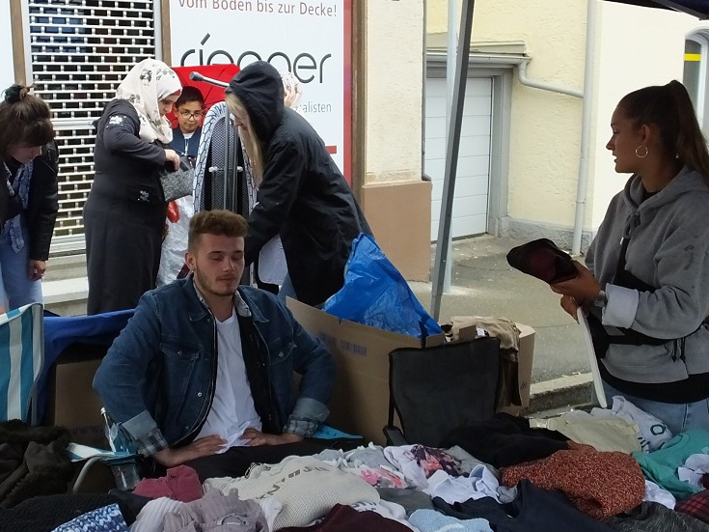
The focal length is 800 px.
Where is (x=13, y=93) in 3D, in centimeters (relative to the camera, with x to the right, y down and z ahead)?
(-159, -80, 362)

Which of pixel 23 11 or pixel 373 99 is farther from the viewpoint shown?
pixel 373 99

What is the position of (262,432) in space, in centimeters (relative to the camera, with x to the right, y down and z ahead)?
(-36, 65, 316)

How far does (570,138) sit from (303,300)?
23.2 ft

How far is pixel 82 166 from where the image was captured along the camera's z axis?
6.65m

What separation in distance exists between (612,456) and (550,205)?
8427 mm

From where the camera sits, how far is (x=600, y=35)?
9.78 m

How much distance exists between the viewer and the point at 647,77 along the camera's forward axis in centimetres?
1052

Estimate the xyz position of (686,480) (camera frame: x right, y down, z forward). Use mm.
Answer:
(1011, 654, 2567)

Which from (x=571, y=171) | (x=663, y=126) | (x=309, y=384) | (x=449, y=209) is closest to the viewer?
(x=663, y=126)

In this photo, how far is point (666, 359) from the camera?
2.81 metres

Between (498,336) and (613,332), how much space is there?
72 cm

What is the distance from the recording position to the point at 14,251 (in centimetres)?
408

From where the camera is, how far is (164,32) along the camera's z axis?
22.2 ft

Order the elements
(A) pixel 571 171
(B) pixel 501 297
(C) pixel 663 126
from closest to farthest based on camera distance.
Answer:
(C) pixel 663 126
(B) pixel 501 297
(A) pixel 571 171

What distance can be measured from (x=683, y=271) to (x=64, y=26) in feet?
17.7

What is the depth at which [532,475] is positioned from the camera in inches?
94.5

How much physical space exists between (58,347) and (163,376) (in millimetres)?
639

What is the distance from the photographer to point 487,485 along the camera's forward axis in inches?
94.6

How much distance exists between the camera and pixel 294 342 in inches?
129

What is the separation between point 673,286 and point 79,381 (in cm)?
236

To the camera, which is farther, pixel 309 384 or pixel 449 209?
pixel 449 209

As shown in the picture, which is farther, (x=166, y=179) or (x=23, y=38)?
(x=23, y=38)
